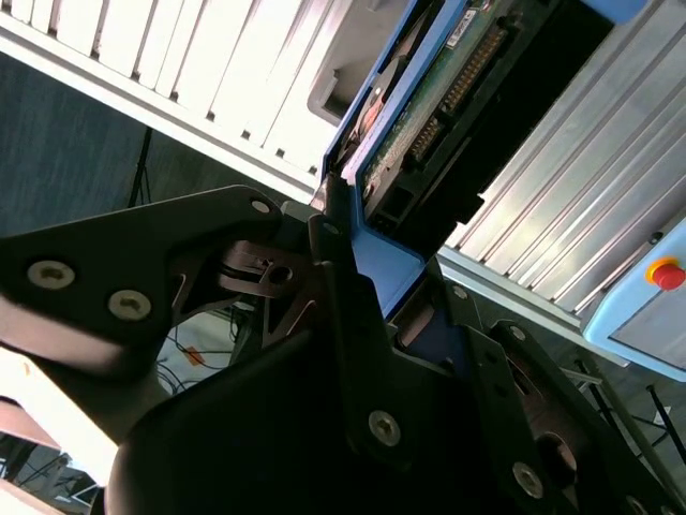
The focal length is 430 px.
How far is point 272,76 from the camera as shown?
41.7 centimetres

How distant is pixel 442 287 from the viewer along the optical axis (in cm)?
12.8

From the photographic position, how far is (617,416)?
1.524 m

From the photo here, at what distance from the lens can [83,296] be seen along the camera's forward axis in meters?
0.067

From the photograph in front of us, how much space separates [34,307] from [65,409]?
0.65 inches

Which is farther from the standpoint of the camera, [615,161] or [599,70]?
[615,161]

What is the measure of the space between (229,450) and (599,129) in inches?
19.80

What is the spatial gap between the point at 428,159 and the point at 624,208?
1.562ft

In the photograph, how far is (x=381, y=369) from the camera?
0.254 feet

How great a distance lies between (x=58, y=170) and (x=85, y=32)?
1.119 m

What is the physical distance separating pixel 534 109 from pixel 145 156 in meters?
1.245

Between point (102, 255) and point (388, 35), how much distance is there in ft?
1.255

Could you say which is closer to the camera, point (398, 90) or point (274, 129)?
point (398, 90)

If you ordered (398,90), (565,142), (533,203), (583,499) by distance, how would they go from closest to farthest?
(583,499), (398,90), (565,142), (533,203)

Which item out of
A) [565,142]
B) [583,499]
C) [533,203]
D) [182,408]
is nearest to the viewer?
[182,408]

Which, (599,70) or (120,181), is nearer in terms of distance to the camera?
(599,70)

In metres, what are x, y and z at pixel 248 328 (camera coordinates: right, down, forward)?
(-0.283, 0.223, 1.282)

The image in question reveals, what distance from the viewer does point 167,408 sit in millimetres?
61

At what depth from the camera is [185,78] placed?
0.418 meters

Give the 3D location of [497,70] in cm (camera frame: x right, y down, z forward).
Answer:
(4.0, -4.7, 10.8)

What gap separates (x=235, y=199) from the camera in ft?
0.350

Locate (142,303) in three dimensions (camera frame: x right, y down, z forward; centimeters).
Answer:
(-3.4, 0.8, 7.1)

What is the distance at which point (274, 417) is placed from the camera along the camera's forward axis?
0.217 ft
